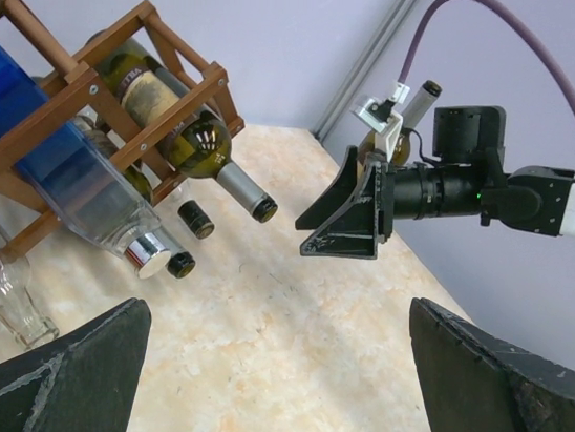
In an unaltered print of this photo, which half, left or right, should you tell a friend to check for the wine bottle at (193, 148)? left
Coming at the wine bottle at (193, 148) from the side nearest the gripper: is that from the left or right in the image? right
